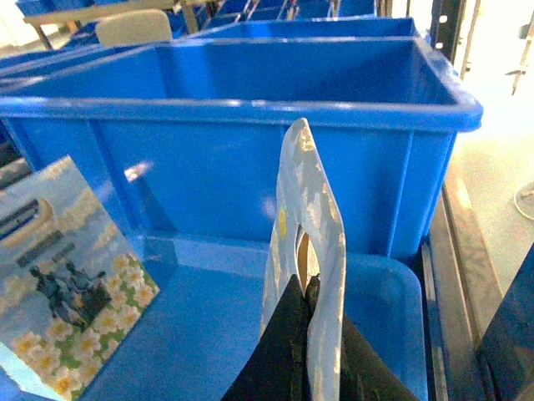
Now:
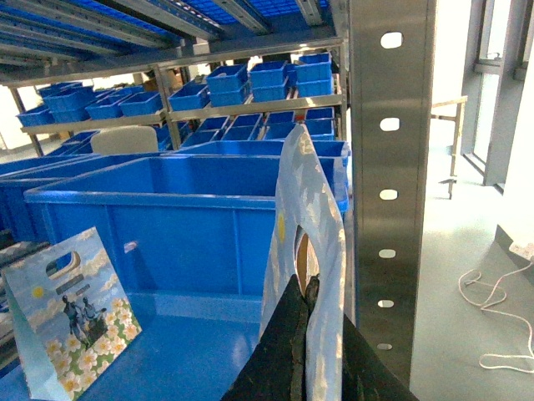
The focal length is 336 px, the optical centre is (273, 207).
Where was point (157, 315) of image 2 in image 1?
[179, 267]
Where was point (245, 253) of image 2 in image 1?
hidden
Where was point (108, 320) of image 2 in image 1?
[109, 286]
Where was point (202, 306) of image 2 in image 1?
[237, 258]
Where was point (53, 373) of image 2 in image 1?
[35, 377]
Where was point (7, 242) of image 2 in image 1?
[9, 156]
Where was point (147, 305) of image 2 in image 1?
[165, 253]
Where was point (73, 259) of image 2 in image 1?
[39, 210]
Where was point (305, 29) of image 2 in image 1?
out of view
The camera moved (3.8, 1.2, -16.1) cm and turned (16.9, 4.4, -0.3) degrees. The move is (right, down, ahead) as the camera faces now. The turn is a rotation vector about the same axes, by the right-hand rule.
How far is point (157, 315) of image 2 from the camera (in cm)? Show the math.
Match in image 1: (179, 267)
Lens distortion: small
Corrected for the turn = (179, 267) rotated by (-16.9, -4.4, 0.3) degrees = (138, 381)
Shift in y = 381 - 315 = 66 px
Pixels from centre = 381 - 207 = 174 px
Depth = (focal length * move down - pixels from centre * move ahead) / shift = (336 * 1.2 - 174 * (-16.1)) / 66 = (403.2 - (-2801.4)) / 66 = 3204.6 / 66 = 48.6 cm
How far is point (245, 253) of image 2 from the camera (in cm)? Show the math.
Match in image 1: hidden, so can't triangulate
Depth ≈ 45.9 cm
